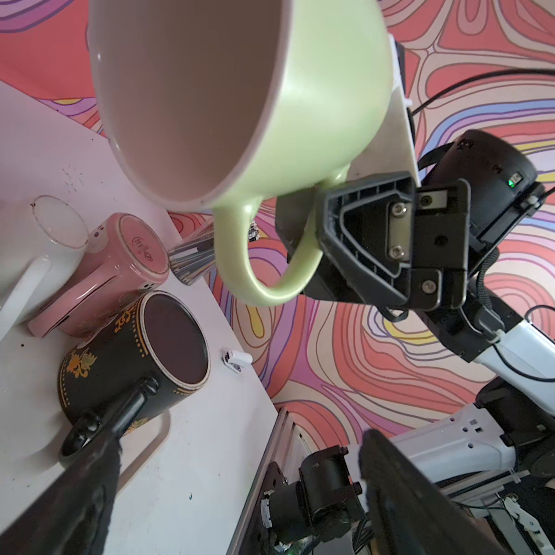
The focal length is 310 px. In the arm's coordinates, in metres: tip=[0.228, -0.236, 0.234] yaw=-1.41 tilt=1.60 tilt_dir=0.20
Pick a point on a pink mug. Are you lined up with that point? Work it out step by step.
Pink mug: at (120, 259)
Going straight down, the gripper lands: left of the picture
Gap right in the picture ≈ -0.045 m (measured in the arm's xy plane; from this camera angle, the point appears right of the landing spot)
Gap up in the picture ≈ 0.214 m
Picture right, in the arm's axes = (cos(yaw), sin(yaw)) = (cos(-1.41), sin(-1.41)) = (0.160, -0.987)
Picture up, in the arm's axes = (-sin(yaw), cos(yaw)) = (0.987, 0.160)
Move = gap right × picture right + gap up × picture up = -0.045 × (0.160, -0.987) + 0.214 × (0.987, 0.160) = (0.204, 0.079) m
New position = tip + move = (0.228, -0.236) + (0.204, 0.079) = (0.432, -0.157) m
Distance to move = √(0.204² + 0.079²) = 0.219 m
Lined up (within 0.02 m)? 0.219 ≥ 0.02, so no
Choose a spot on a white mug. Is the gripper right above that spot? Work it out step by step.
White mug: at (43, 241)
Going straight down, the gripper lands: left of the picture
Gap right in the picture ≈ -0.095 m (measured in the arm's xy plane; from this camera angle, the point appears right of the landing spot)
Gap up in the picture ≈ 0.168 m
Picture right, in the arm's axes = (cos(yaw), sin(yaw)) = (cos(-1.41), sin(-1.41)) = (0.160, -0.987)
Picture up, in the arm's axes = (-sin(yaw), cos(yaw)) = (0.987, 0.160)
Move = gap right × picture right + gap up × picture up = -0.095 × (0.160, -0.987) + 0.168 × (0.987, 0.160) = (0.151, 0.121) m
New position = tip + move = (0.228, -0.236) + (0.151, 0.121) = (0.379, -0.115) m
Distance to move = √(0.151² + 0.121²) = 0.193 m
Lined up (within 0.02 m)? 0.193 ≥ 0.02, so no
